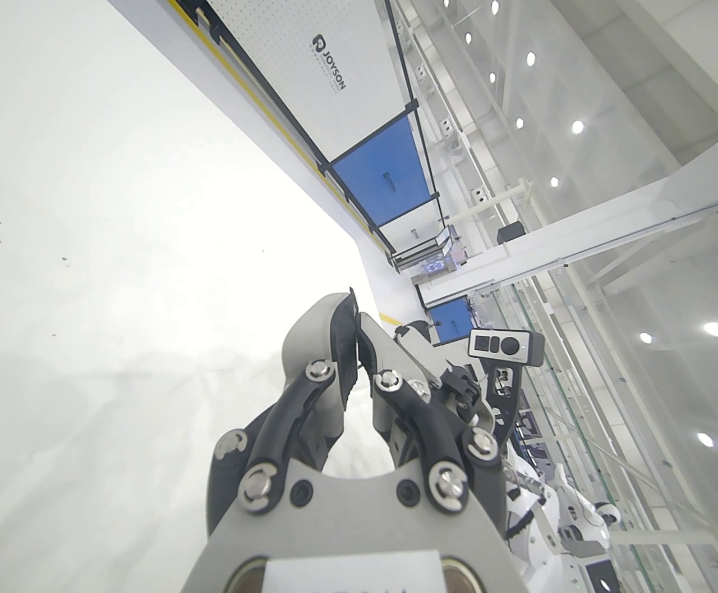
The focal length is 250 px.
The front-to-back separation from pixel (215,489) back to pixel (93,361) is eight centimetres.
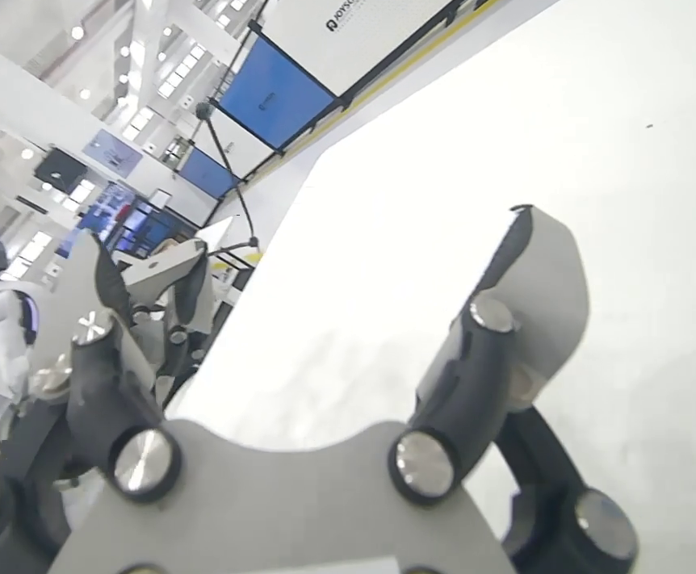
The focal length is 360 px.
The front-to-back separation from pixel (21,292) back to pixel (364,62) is one hundred fourteen centimetres.
